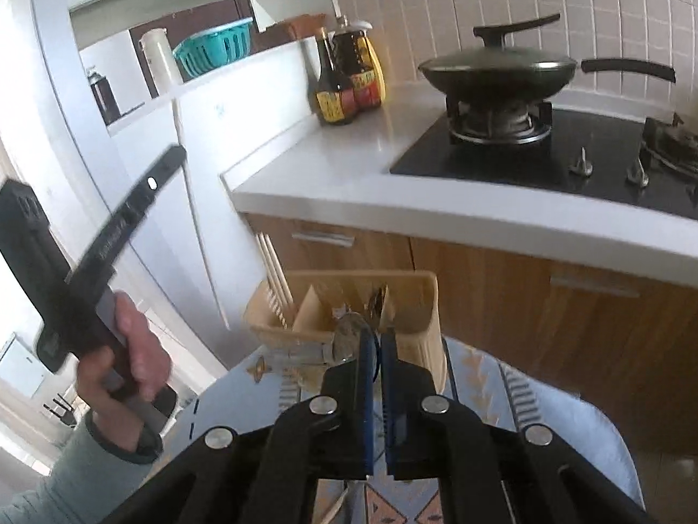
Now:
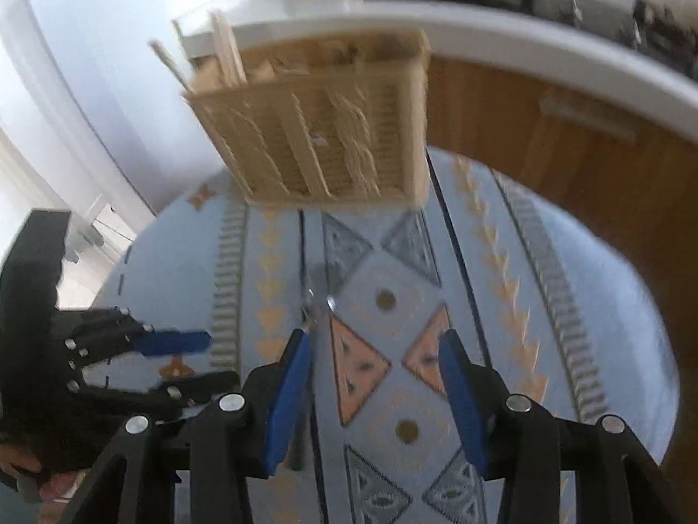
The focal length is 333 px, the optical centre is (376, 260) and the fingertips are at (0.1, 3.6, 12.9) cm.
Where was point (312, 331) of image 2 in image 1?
[351, 495]
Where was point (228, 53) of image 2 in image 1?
[277, 278]
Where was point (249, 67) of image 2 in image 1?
[296, 296]
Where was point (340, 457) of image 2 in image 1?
out of view
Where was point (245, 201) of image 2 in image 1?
[298, 384]
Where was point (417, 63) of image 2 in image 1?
[433, 320]
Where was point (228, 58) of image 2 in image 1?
[277, 281]
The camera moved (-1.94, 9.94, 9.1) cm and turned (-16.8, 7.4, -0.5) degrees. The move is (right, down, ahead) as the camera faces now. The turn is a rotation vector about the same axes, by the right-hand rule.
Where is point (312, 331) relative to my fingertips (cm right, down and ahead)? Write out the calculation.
Match in image 1: (351, 495)
Lens distortion: too large to triangulate
Depth by eye ≈ 25.3 cm
Right of the camera ≈ -5.0 cm
Down from the camera ≈ 5.6 cm
From the fingertips = (right, down, depth) − fingertips = (-5.0, 5.6, 25.3) − (0.1, 3.6, 12.9) = (-5.1, 2.0, 12.4) cm
Would the fingertips close on that exact spot? no
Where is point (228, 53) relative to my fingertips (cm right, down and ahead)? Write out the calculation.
Match in image 1: (277, 278)
Lens distortion: too large to triangulate
Depth by eye ≈ 22.6 cm
Right of the camera ≈ -12.8 cm
Down from the camera ≈ -17.8 cm
From the fingertips = (right, down, depth) − fingertips = (-12.8, -17.8, 22.6) − (0.1, 3.6, 12.9) = (-12.9, -21.4, 9.7) cm
Would the fingertips close on that exact spot? no
